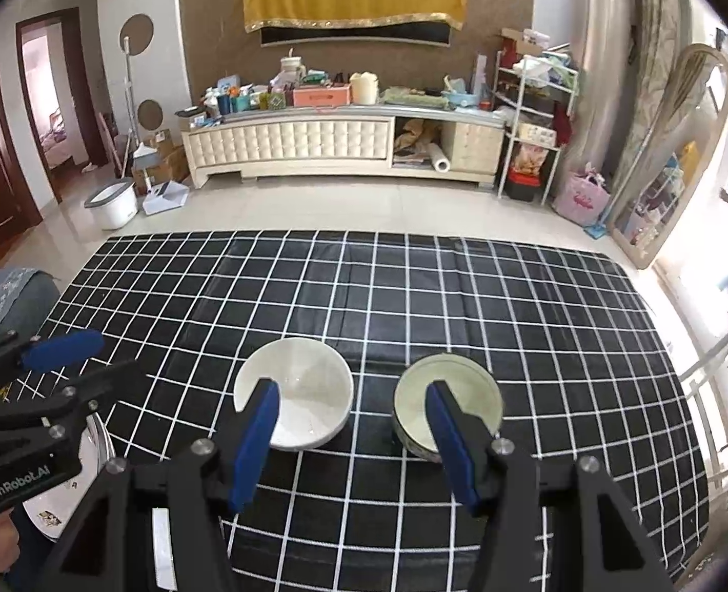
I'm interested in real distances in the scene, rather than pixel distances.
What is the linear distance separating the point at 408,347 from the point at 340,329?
3.45 inches

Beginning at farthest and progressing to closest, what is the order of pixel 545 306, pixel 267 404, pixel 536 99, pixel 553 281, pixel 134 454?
pixel 536 99 → pixel 553 281 → pixel 545 306 → pixel 134 454 → pixel 267 404

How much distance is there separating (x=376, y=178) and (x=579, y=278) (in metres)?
1.362

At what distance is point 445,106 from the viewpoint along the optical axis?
133.3 centimetres

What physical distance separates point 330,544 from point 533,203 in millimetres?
1849

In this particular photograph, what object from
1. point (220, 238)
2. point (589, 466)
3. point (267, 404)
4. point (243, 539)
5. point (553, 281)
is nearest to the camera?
point (589, 466)

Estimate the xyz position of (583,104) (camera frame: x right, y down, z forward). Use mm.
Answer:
(1176, -1017, 1123)

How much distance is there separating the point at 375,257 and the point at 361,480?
1.077ft

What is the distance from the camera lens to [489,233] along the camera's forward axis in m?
1.331

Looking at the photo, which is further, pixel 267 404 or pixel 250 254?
pixel 250 254

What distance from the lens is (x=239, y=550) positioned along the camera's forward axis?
0.201 m

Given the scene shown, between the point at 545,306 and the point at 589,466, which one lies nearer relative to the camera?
the point at 589,466

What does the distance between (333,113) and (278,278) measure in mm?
1230

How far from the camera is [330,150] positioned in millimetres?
1499

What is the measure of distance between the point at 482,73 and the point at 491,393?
1.845m

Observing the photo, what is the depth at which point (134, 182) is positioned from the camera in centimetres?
135.6

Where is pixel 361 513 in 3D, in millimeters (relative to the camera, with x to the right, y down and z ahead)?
(0, 200, 238)

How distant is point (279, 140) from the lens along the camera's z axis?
144.2 cm

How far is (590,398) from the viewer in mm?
314

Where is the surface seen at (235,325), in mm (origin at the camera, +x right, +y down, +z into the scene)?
(-169, 38, 388)

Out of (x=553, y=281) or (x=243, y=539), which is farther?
(x=553, y=281)

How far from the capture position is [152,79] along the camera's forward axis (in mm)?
1331

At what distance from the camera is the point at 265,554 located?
202 mm
